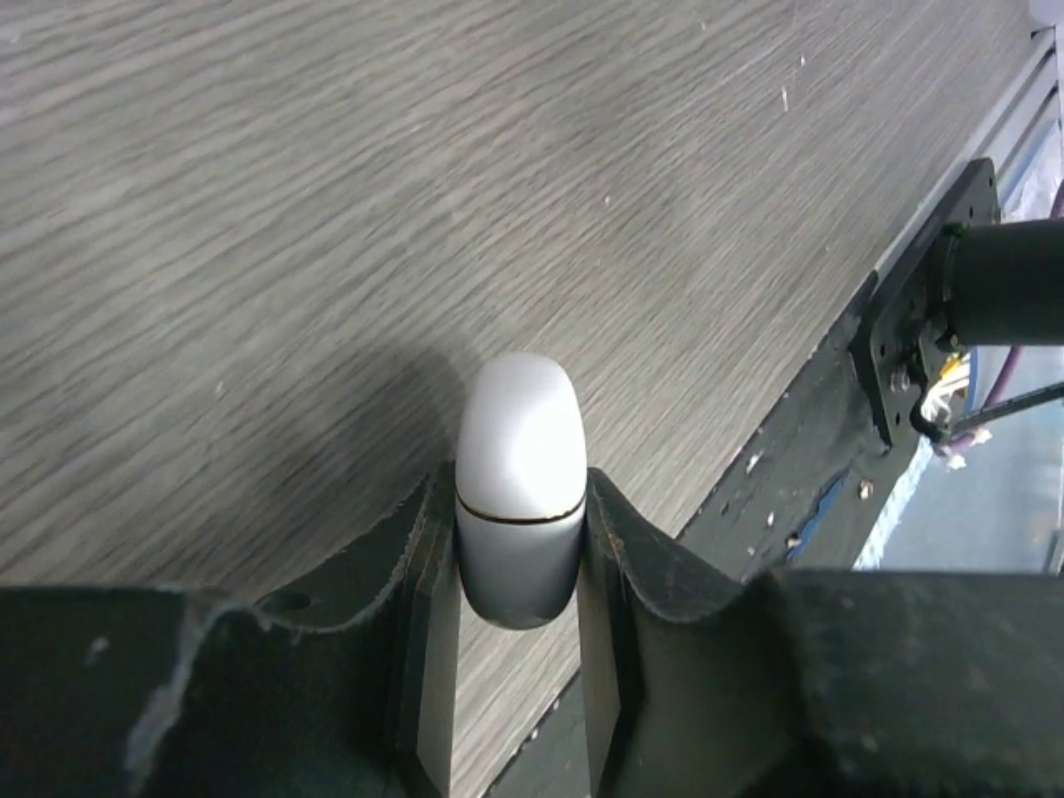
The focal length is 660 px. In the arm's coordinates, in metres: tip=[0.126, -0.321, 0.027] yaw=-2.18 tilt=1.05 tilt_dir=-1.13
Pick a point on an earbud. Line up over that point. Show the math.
Earbud: at (522, 453)
Spot straight below the gripper: (478, 475)
Gap right in the picture ≈ -0.025 m (measured parallel to the ground, though from here the point appears right of the landing spot)
Gap up in the picture ≈ 0.011 m
Picture right, in the arm's axes = (cos(yaw), sin(yaw)) = (cos(-2.18), sin(-2.18)) = (-0.572, -0.820)
Picture up, in the arm's axes = (-sin(yaw), cos(yaw)) = (0.820, -0.572)
Move = gap right × picture right + gap up × picture up = -0.025 × (-0.572, -0.820) + 0.011 × (0.820, -0.572) = (0.023, 0.014) m
Target = tip + move = (0.126, -0.321) + (0.023, 0.014) = (0.149, -0.307) m
Length of the move = √(0.023² + 0.014²) = 0.027 m
Lined up before moving (within 0.02 m)? 0.027 ≥ 0.02, so no
